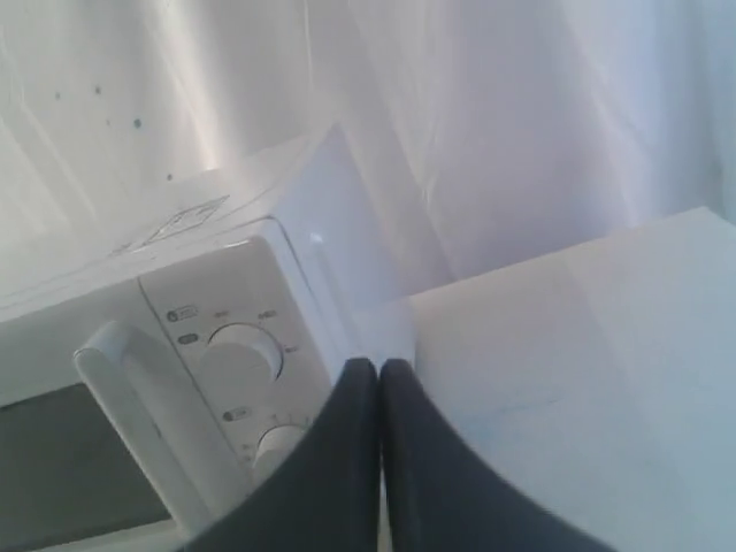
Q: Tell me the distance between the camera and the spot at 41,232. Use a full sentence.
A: Looking through the camera, the spot at 41,232 is about 83.7 cm away.
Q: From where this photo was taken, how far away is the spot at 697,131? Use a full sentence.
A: The camera is separated from the spot at 697,131 by 69.9 cm.
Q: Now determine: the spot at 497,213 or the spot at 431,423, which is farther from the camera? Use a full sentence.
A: Of the spot at 497,213 and the spot at 431,423, the more distant from the viewpoint is the spot at 497,213.
